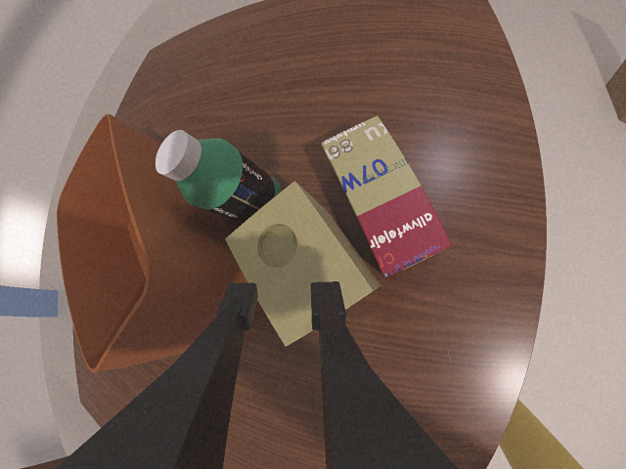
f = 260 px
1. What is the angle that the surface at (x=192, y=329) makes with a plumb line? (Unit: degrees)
0
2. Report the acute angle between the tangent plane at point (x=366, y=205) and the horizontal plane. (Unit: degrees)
0
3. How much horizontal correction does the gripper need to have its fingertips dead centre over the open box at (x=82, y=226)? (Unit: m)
0.19
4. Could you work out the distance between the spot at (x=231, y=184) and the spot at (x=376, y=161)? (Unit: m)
0.10
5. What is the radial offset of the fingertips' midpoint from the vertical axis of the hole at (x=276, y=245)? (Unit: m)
0.03
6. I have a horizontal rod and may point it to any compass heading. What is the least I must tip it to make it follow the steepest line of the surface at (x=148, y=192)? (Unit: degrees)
90
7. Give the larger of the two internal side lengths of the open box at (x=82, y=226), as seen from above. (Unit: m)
0.21
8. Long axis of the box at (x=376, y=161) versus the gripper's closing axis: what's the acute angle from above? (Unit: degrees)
69
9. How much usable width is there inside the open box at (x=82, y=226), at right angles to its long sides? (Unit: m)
0.13
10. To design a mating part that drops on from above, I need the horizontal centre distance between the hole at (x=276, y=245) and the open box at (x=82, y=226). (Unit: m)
0.17
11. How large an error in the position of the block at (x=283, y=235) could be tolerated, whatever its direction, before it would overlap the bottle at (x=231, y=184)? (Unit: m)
0.03
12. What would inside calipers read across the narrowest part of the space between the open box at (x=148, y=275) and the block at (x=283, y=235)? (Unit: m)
0.03
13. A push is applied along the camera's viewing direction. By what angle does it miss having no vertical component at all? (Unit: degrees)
70
